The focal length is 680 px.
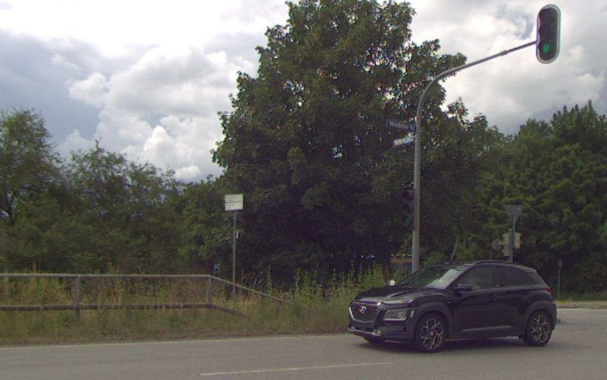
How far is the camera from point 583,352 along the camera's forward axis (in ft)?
35.6

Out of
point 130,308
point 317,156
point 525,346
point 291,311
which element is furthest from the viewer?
point 317,156

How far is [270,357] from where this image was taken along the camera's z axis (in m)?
9.81

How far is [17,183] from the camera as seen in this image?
2366 cm

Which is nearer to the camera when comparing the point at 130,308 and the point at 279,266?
the point at 130,308

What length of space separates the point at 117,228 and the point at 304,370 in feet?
48.0

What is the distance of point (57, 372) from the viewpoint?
8.16 m

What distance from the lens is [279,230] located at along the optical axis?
20849mm

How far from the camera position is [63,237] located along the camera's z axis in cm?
1981

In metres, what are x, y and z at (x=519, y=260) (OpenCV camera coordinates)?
(17.86, 5.55, 55.70)

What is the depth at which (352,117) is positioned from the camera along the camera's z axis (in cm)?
2096

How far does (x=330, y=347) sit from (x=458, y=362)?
2242 mm

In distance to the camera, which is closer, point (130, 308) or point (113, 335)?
point (113, 335)

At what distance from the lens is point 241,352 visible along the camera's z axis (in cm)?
1009

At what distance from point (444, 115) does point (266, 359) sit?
13.8m

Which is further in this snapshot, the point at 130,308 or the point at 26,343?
the point at 130,308

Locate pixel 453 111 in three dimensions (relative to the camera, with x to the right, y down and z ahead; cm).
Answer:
(488, -243, 2245)

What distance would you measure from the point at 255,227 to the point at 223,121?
3538 millimetres

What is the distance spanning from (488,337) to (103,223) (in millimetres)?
14214

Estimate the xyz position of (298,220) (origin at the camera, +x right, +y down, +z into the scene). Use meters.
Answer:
(-0.15, 0.92, 21.41)

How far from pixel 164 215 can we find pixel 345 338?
12.4 metres

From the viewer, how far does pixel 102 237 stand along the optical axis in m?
21.2

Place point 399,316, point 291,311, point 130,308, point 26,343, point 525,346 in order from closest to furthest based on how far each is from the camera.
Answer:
point 26,343 → point 525,346 → point 399,316 → point 130,308 → point 291,311
